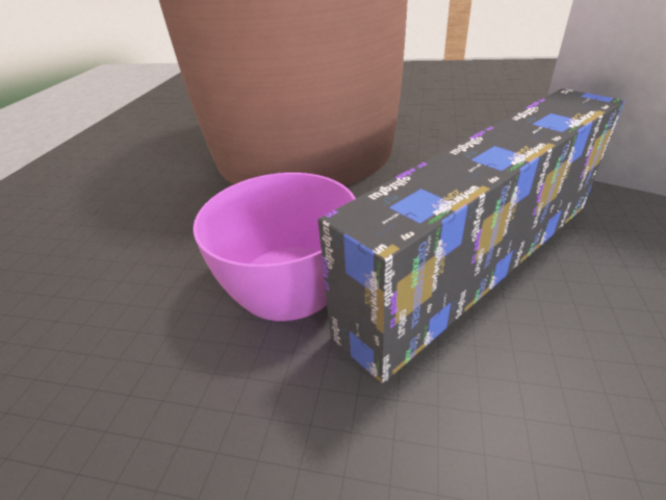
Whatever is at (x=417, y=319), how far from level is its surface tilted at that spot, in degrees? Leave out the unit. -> 90
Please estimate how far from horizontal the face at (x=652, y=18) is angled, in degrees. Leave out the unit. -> 90
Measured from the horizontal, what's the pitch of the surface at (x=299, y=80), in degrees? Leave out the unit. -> 88
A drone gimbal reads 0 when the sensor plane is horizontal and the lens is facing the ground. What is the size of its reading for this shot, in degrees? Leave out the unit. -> 51
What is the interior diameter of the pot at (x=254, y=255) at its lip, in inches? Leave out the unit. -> 4
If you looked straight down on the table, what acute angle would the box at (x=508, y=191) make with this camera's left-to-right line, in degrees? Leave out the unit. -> 41
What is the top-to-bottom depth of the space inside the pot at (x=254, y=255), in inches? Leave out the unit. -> 2
